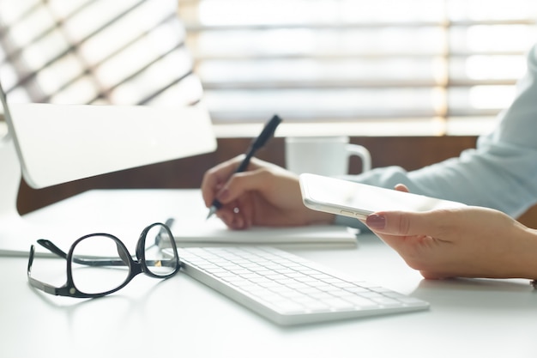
[request] What size is the white smartphone at x=361, y=197 along its longest edge? I need it in inches.
[reply] roughly 5.5in
[request] Distance from the white smartphone at x=361, y=197 to the white computer keyboard at x=289, y=286? I need it in inches.
[reply] roughly 5.3in
[request] I'm curious how long the white ceramic mug at x=323, y=155 is. I need it in inches.
[reply] roughly 4.6in
[request] What's the end-to-end length of the notebook at x=256, y=234? I need it in inches.
[reply] roughly 7.8in
